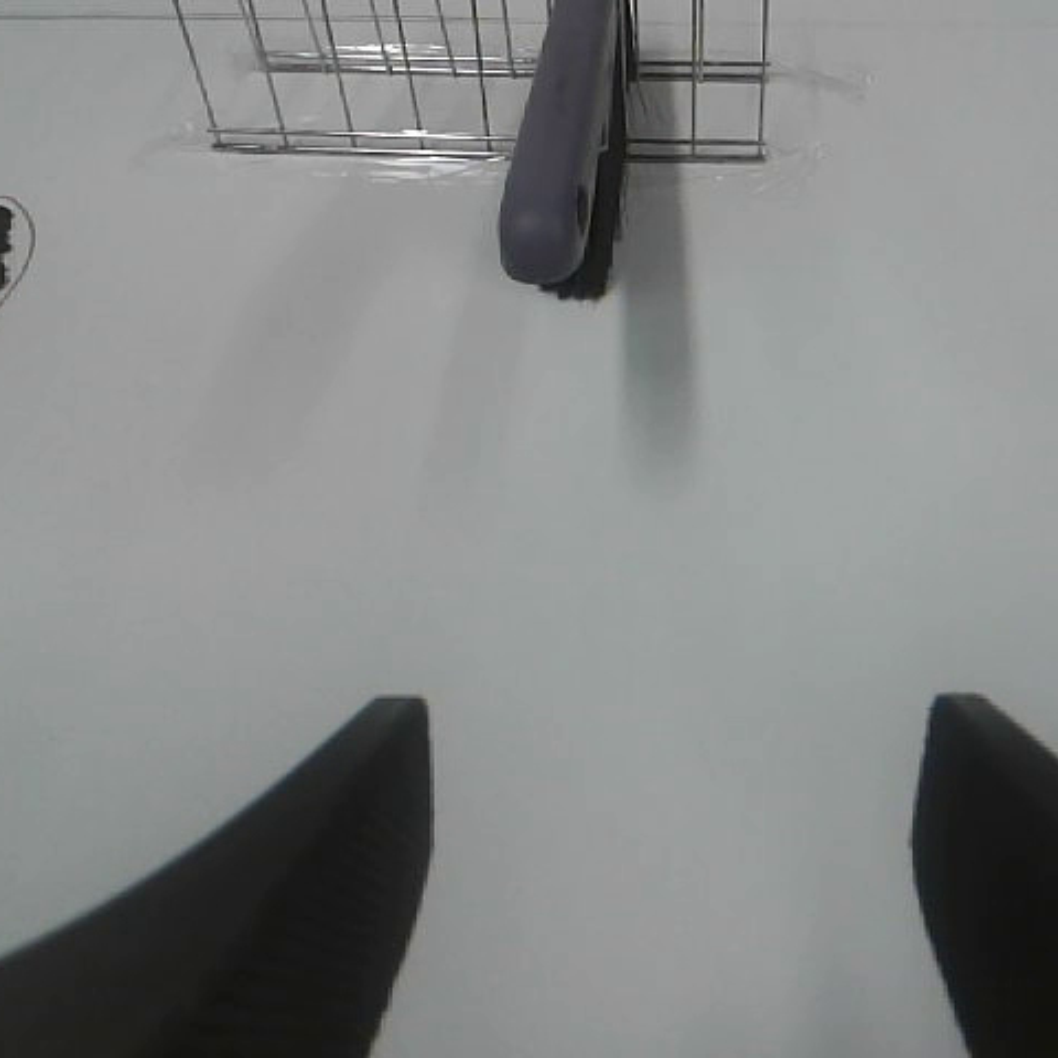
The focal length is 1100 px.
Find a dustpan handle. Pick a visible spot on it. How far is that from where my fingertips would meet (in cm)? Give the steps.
Where the fingertips would meet: at (676, 776), depth ~ 12.0 cm
Dustpan handle: at (545, 214), depth ~ 34.9 cm
Forward = object depth - fingertip depth = 34.9 - 12.0 = 22.9 cm
Right of the fingertips ~ -4.1 cm
Down from the fingertips ~ -11.8 cm
Straight-line distance = sqrt(forward**2 + right**2 + down**2) = sqrt(22.9**2 + (-4.1)**2 + (-11.8)**2) = 26.1 cm
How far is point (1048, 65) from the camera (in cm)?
66.0
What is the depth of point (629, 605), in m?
0.42
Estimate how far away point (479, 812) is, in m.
0.37
